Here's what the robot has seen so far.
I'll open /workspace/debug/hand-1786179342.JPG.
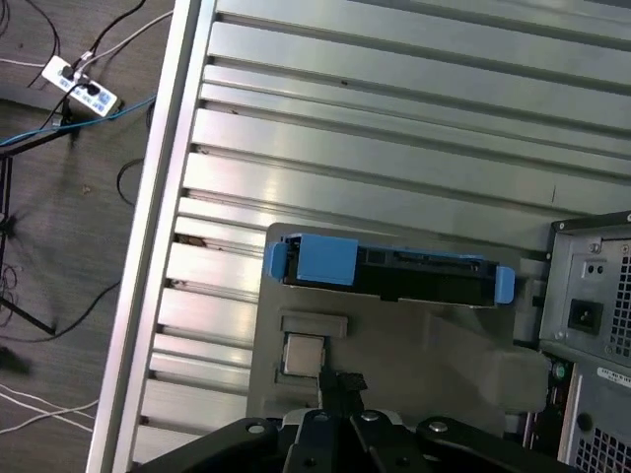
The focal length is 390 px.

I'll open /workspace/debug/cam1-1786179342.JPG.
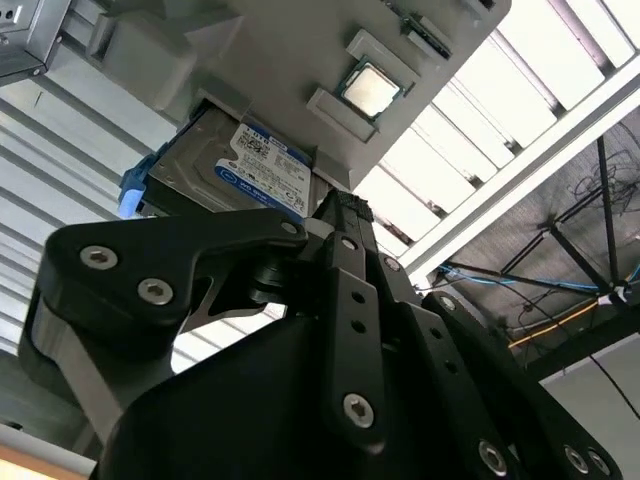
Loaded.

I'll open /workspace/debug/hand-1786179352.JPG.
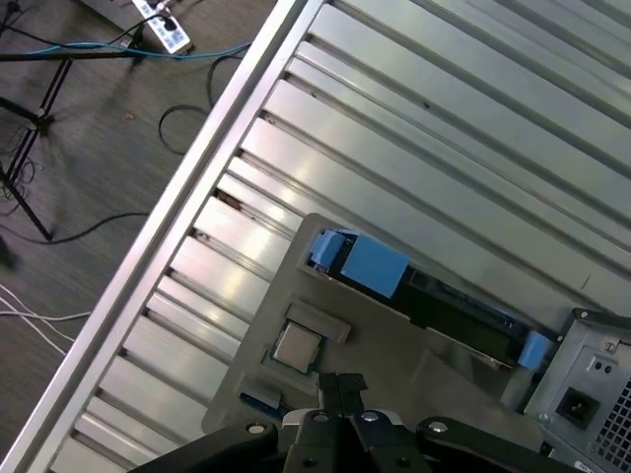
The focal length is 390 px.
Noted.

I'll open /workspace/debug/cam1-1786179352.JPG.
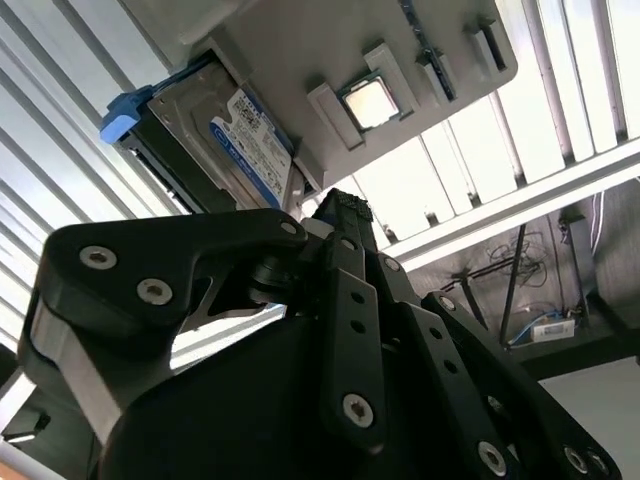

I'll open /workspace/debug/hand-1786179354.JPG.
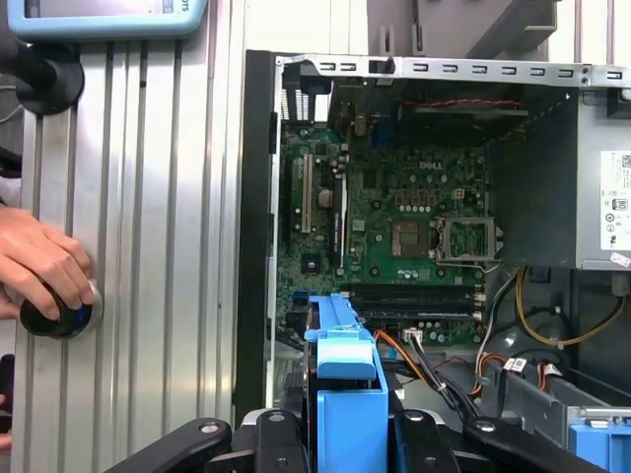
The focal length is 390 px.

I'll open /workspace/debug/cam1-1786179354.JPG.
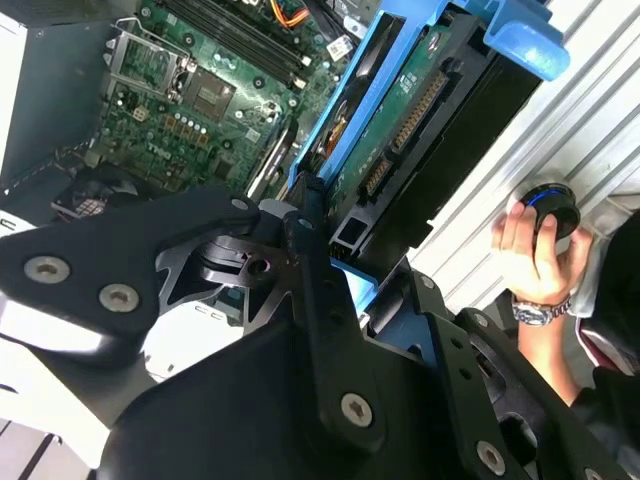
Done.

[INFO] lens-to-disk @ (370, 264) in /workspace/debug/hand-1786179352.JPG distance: 18 centimetres
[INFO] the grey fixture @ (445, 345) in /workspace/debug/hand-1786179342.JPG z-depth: 29 centimetres
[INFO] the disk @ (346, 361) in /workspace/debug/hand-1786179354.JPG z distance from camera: 12 centimetres
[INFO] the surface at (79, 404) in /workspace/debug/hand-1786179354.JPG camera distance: 45 centimetres
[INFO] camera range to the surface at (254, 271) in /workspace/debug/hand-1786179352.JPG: 34 centimetres
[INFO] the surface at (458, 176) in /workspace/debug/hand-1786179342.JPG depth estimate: 34 centimetres
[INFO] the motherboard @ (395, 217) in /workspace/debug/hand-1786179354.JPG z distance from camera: 44 centimetres
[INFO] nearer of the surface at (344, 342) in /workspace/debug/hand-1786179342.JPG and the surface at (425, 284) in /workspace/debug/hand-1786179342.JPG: the surface at (425, 284) in /workspace/debug/hand-1786179342.JPG
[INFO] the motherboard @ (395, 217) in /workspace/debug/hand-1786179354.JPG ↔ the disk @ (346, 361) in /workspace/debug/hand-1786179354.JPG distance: 34 centimetres
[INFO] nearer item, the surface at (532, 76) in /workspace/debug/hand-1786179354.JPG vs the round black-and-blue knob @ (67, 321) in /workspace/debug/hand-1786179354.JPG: the surface at (532, 76) in /workspace/debug/hand-1786179354.JPG
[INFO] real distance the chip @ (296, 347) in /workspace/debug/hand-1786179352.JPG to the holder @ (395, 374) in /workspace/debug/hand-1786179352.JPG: 9 centimetres
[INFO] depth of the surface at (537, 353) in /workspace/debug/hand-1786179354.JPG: 43 centimetres
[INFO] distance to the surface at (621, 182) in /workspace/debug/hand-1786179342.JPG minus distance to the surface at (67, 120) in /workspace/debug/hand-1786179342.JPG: -80 centimetres
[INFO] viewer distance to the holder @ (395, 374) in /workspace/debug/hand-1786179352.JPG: 33 centimetres
